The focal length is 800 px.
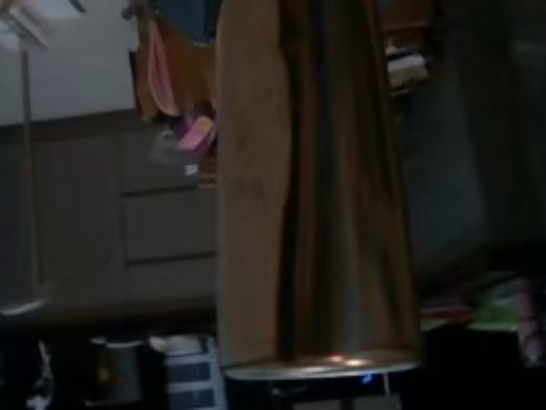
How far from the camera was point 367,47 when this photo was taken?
67mm

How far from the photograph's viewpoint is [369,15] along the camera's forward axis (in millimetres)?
69

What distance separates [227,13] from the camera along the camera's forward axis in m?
0.07

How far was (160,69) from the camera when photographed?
1.48m

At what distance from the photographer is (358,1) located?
69 mm
